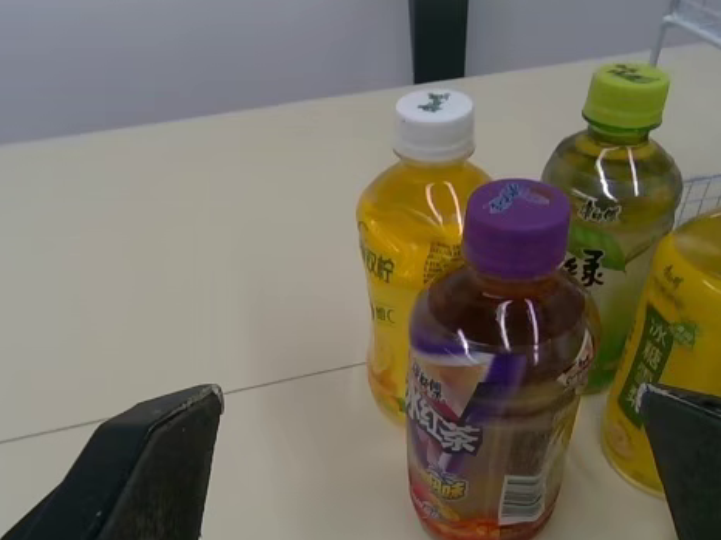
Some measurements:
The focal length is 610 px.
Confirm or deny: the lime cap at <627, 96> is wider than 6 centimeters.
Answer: No.
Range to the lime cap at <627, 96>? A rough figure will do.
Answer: 9 inches.
